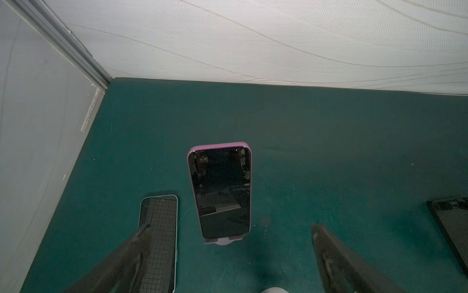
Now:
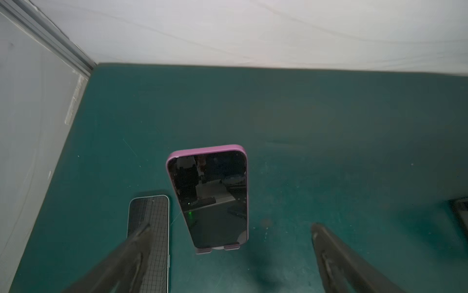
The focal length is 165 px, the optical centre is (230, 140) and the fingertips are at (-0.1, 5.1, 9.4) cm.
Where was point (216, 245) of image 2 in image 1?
[222, 236]
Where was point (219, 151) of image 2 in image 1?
[229, 147]
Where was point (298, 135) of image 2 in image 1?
[294, 143]
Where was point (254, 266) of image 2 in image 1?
[254, 260]
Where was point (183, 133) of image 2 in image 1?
[192, 140]
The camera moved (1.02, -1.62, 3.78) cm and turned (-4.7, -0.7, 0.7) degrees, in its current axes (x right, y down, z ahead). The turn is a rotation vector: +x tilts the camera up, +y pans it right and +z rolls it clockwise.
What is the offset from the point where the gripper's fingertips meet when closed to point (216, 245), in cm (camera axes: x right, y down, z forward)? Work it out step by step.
Match in image 1: (222, 236)
Lens distortion: small
With the camera's turn undone = (222, 236) rotated by (4.7, 0.7, -0.7) degrees = (225, 219)
Shift in y = 219 - 245 = -26 px
Pixels from centre = 219 - 140 = 79 px
Depth = (focal length * move down - pixels from centre * move ahead) / shift = (165 * (-1.62) - 79 * 3.78) / (-26) = (-267.3 - 298.62) / (-26) = -565.92 / (-26) = 21.8 cm
Right of the camera: about -1.9 cm
Down from the camera: about 13.1 cm
Offset = (right, down, depth) - fingertips = (-1.9, 13.1, 21.8) - (-0.1, 5.1, 9.4) = (-1.8, 8.0, 12.4) cm
Between the fingers? no
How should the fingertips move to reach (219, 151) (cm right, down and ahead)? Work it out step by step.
Match in image 1: (229, 147)
Lens distortion: small
With the camera's turn undone = (229, 147) rotated by (4.7, 0.7, -0.7) degrees = (231, 133)
Shift in y = 133 - 151 = -18 px
Pixels from centre = 133 - 140 = -7 px
Depth = (focal length * move down - pixels from centre * move ahead) / shift = (165 * (-1.62) - (-7) * 3.78) / (-18) = (-267.3 - (-26.46)) / (-18) = -240.84 / (-18) = 13.4 cm
Right of the camera = (x - centre x) * depth / focal length = (219 - 230) * 13.4 / 165 = -0.9 cm
Down from the camera = (y - centre y) * depth / focal length = (151 - 140) * 13.4 / 165 = 0.9 cm
Offset = (right, down, depth) - fingertips = (-0.9, 0.9, 13.4) - (-0.1, 5.1, 9.4) = (-0.8, -4.2, 4.0) cm
Between the fingers? no
